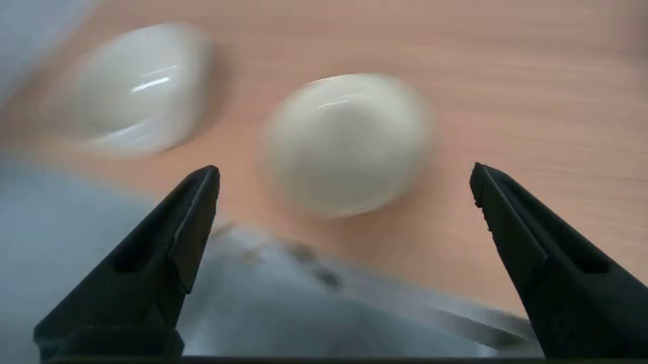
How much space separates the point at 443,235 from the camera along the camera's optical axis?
0.226m

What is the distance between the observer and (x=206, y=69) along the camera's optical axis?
1.241 ft

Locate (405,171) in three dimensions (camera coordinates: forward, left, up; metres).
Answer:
(0.258, -0.064, 0.007)

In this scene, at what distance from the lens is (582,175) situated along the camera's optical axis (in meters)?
0.229

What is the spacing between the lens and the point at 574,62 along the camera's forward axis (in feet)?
0.922

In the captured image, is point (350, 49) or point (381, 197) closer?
point (381, 197)

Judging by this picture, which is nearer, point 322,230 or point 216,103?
point 322,230

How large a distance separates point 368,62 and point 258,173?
0.157 m

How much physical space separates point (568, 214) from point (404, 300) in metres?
0.123

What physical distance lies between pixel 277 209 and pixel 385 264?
0.304 feet

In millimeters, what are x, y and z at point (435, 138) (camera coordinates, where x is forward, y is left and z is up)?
(268, -91, 34)

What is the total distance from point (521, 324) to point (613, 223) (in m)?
0.089

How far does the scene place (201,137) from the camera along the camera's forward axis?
12.67 inches

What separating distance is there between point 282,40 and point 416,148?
21.1 centimetres

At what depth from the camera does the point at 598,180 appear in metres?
0.225

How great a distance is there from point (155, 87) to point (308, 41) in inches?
7.14

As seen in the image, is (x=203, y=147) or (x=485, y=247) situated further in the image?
(x=203, y=147)

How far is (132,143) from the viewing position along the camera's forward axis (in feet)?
1.000

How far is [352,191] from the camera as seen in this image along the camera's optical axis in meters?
0.258

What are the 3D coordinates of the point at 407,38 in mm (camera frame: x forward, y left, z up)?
(337, -86, 144)

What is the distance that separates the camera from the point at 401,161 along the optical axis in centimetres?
26.3
